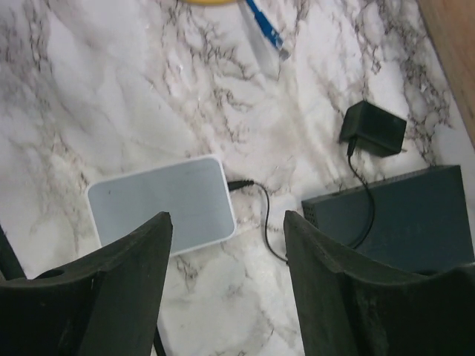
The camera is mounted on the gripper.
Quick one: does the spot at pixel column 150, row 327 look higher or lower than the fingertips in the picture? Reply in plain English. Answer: In the picture, the spot at pixel column 150, row 327 appears lower than the fingertips.
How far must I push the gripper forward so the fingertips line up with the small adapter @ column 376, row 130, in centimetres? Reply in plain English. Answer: Counting only the direction the gripper points, the small adapter @ column 376, row 130 is ahead of the jaw tips by 11.5 cm.
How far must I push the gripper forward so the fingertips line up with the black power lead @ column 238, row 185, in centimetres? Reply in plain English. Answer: Counting only the direction the gripper points, the black power lead @ column 238, row 185 is ahead of the jaw tips by 7.1 cm.
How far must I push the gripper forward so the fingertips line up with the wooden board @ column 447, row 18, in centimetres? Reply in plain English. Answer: Counting only the direction the gripper points, the wooden board @ column 447, row 18 is ahead of the jaw tips by 22.4 cm.
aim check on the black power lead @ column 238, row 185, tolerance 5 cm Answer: No
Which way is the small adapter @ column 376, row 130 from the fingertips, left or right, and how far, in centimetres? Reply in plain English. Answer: Relative to the jaws, the side-to-side position of the small adapter @ column 376, row 130 is 12.7 cm to the right.
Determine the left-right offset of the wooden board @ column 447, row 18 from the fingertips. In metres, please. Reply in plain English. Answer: The horizontal offset in the image from the tool tip to the wooden board @ column 447, row 18 is 0.215 m to the right.
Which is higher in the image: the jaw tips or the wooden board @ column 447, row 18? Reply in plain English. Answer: The wooden board @ column 447, row 18 is higher in the image.
